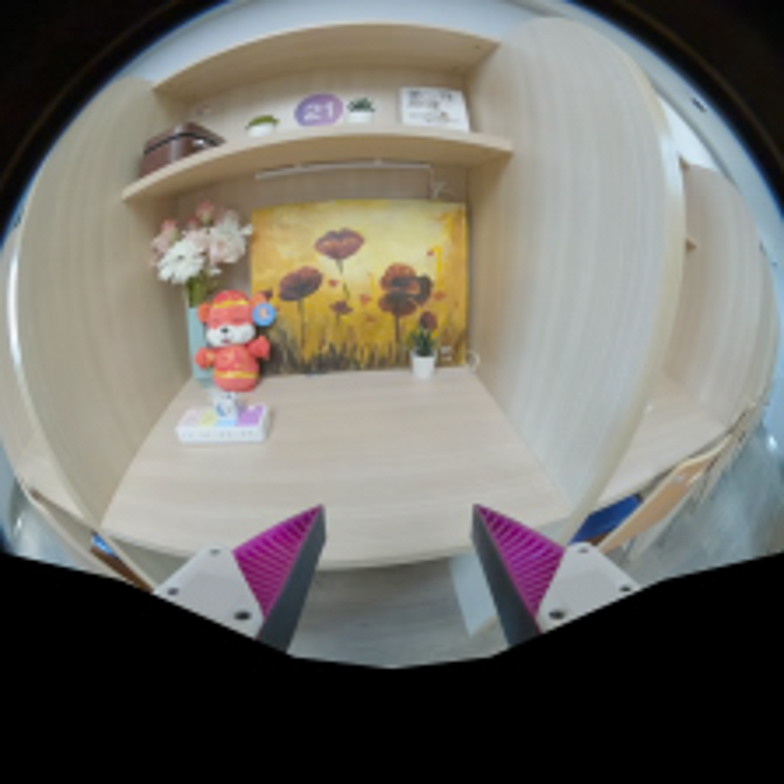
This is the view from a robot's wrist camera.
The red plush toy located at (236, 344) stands 20 cm high.
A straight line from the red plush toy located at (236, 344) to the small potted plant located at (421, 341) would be 41 cm long.
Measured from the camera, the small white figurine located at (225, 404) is 49 cm away.
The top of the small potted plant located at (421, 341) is 12 cm above the table.
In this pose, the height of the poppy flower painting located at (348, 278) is 38 cm.
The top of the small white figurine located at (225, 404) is 8 cm above the table.
